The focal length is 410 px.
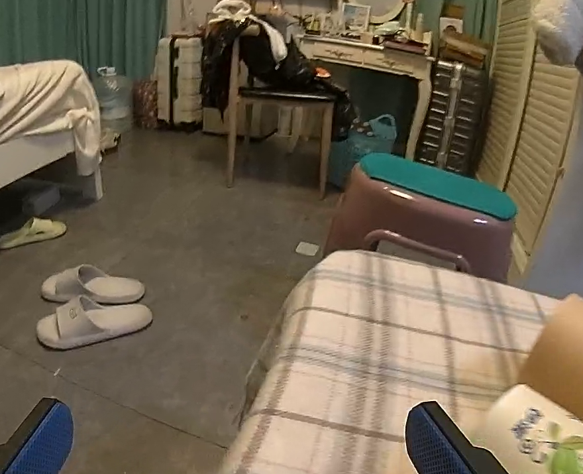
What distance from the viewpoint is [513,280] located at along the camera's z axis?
4.215ft

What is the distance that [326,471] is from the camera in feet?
0.540

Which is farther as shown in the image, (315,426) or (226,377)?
(226,377)

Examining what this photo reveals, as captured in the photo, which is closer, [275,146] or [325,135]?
[325,135]

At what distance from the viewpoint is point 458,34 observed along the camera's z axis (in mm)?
1949

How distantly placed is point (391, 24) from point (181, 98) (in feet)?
4.559

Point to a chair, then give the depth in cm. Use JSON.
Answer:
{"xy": [286, 97], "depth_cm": 161.6}

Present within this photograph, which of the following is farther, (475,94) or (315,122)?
(315,122)

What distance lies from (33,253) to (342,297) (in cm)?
124.3

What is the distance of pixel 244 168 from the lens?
2.057 m

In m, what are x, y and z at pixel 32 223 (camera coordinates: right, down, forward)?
(-0.889, -0.069, 1.213)

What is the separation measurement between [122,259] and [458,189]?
3.214ft

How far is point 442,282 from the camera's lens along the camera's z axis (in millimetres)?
324

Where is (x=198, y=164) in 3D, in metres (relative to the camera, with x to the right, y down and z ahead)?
(-0.474, -0.384, 2.058)

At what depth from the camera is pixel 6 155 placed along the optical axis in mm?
1029

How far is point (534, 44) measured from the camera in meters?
1.446

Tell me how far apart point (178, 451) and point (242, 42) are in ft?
4.810

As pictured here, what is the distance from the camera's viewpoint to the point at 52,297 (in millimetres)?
961

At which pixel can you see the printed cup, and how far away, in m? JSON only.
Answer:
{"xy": [558, 451], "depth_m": 0.119}
